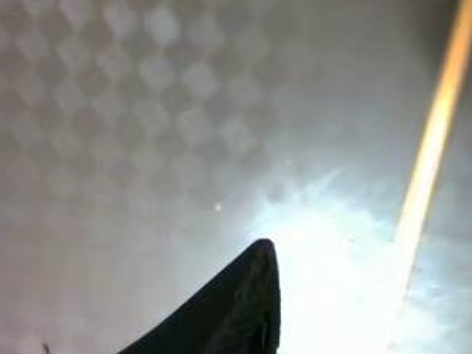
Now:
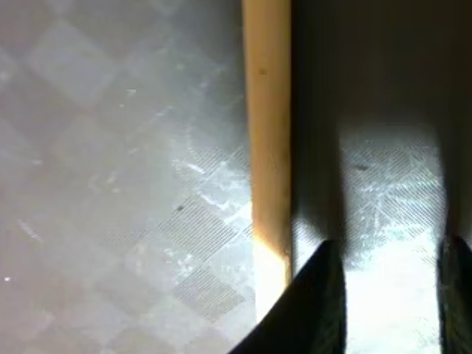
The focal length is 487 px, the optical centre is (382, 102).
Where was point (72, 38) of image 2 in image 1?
[329, 146]
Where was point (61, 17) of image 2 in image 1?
[328, 136]
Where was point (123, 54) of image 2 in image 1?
[350, 158]
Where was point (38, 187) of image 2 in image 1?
[279, 216]
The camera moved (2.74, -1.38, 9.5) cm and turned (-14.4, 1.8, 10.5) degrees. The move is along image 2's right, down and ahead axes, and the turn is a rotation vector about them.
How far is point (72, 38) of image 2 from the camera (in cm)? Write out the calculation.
Match in image 1: (329, 146)
Lens distortion: small
With the camera's turn undone = (329, 146) rotated by (14.4, -1.8, -10.5) degrees = (311, 34)
Parallax in x = 311 - 72 = 239 px
Pixels from centre = 311 - 382 = -71 px
Depth = (focal length · move right - pixels from centre · move ahead) / parallax = (487 · 2.74 - (-71) · 9.5) / 239 = (1334.38 - (-674.5)) / 239 = 2008.88 / 239 = 8.4 cm
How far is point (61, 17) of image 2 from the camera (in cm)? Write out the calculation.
Match in image 1: (328, 136)
Lens distortion: small
With the camera's turn undone = (328, 136) rotated by (14.4, -1.8, -10.5) degrees = (308, 24)
Parallax in x = 308 - 61 = 247 px
Pixels from centre = 308 - 382 = -74 px
Depth = (focal length · move right - pixels from centre · move ahead) / parallax = (487 · 2.74 - (-74) · 9.5) / 247 = (1334.38 - (-703)) / 247 = 2037.38 / 247 = 8.2 cm
